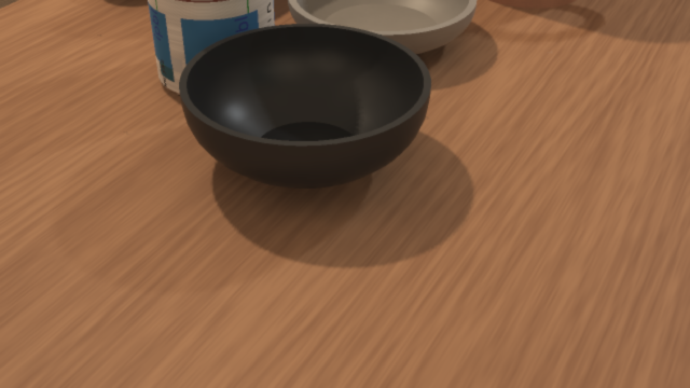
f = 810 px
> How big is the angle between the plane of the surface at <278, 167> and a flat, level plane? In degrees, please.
77
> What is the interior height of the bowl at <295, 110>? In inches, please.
1.6
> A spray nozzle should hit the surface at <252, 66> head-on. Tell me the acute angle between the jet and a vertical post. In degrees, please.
68
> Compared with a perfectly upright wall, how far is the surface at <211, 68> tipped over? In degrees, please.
7
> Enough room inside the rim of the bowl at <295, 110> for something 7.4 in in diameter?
no
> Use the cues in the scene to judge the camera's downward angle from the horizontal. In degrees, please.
37
